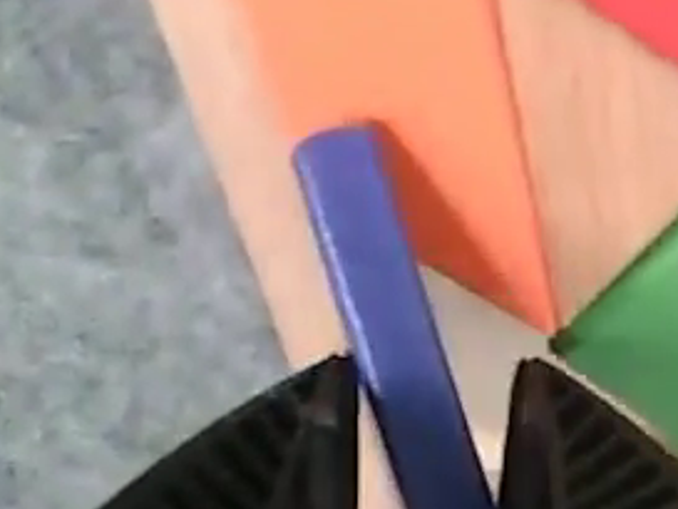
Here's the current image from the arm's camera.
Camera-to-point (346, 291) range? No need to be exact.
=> 5 inches
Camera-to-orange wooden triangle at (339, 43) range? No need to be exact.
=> 5 inches
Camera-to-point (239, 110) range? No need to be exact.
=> 5 inches
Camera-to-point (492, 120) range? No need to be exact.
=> 5 inches
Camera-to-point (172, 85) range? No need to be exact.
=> 5 inches
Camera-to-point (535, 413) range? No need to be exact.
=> 5 inches
